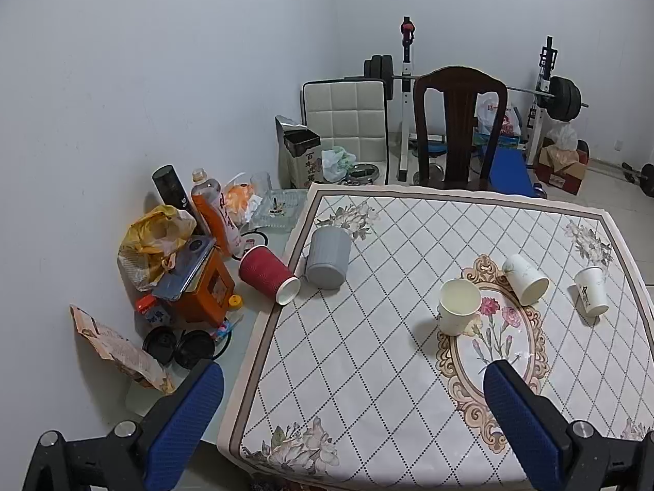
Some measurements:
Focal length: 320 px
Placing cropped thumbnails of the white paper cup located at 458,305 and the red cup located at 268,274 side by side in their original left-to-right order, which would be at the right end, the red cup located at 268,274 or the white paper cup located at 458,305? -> the white paper cup
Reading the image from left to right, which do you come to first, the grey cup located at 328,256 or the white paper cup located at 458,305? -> the grey cup
